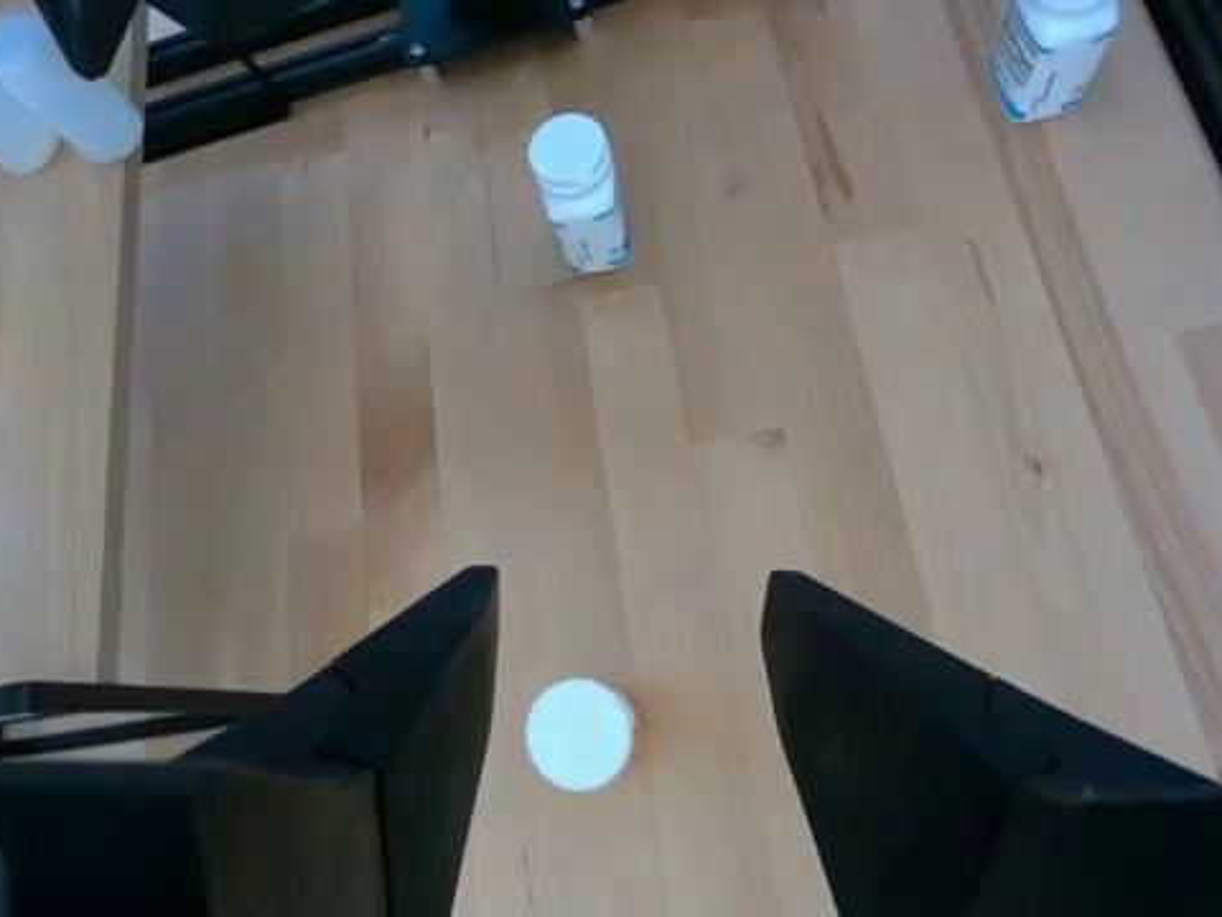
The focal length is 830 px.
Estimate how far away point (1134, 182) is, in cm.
41.9
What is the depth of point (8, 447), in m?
0.357
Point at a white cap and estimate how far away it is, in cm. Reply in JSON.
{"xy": [584, 722], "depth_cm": 34.4}
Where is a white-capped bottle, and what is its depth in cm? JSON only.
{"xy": [1052, 39], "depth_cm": 38.9}
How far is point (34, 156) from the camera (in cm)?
39.3
